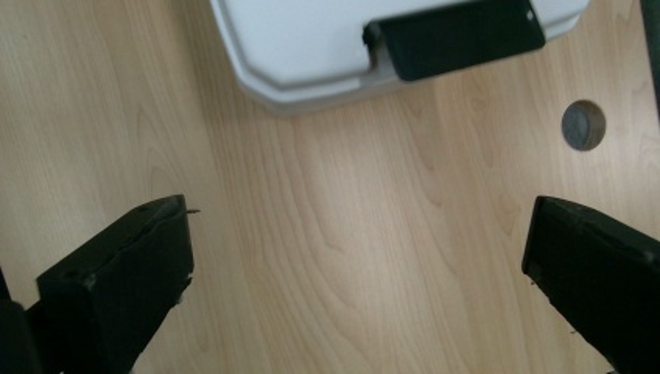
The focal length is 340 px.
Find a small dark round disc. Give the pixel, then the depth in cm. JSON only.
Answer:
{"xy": [582, 123], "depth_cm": 32.6}

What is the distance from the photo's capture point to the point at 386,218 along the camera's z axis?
29.7 centimetres

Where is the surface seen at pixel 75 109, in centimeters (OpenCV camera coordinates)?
(-19.3, -5.8, 25.5)

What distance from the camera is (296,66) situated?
0.137m

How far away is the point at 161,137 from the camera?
26.5 cm

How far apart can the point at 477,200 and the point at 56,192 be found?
0.347 m

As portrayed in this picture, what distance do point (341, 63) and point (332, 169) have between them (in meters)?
0.151

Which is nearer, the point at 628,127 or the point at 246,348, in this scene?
the point at 246,348

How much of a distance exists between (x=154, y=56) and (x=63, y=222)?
145 millimetres

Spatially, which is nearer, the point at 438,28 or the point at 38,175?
the point at 438,28

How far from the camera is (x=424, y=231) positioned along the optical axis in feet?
0.994

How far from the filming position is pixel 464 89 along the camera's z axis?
0.303 meters

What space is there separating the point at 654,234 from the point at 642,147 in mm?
90

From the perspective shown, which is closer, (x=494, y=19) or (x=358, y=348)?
(x=494, y=19)

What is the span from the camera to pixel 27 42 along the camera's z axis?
0.813 ft

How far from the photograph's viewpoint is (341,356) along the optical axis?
0.972 feet

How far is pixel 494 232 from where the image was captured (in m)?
0.314

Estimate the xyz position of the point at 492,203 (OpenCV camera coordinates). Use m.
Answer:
(0.151, 0.015, 0.312)
